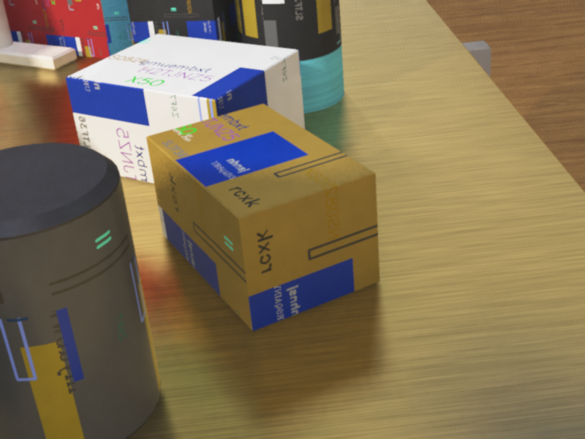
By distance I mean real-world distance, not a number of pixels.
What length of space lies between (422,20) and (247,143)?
0.42 meters

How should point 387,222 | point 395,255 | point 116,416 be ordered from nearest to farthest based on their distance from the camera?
point 116,416 < point 395,255 < point 387,222

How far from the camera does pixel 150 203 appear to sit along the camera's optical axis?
543mm

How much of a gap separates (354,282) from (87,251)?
0.16 metres

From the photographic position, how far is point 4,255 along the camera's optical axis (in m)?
0.30

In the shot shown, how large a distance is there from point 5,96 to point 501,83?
2171 millimetres

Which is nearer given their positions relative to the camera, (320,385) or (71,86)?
(320,385)

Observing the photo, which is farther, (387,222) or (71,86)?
(71,86)

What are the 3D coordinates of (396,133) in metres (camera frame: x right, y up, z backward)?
(0.071, 0.059, -0.606)

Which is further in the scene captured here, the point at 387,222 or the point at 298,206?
the point at 387,222

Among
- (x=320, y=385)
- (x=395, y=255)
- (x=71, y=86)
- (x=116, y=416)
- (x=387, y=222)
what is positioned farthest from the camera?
(x=71, y=86)

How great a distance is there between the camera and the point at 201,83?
534 millimetres

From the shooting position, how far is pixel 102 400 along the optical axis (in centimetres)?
34.0

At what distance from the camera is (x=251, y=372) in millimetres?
392

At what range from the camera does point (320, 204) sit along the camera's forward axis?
16.05 inches

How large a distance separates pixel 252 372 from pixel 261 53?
254 mm

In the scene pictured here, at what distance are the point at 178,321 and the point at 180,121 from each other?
0.15 m

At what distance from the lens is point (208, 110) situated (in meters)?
0.51

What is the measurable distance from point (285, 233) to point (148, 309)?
88 mm

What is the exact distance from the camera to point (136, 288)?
34.6 centimetres

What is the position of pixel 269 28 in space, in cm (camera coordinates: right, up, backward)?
(-1.6, 13.4, -62.2)

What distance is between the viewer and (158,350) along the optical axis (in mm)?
412

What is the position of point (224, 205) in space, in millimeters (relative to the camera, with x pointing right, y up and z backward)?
(-31, 6, -400)
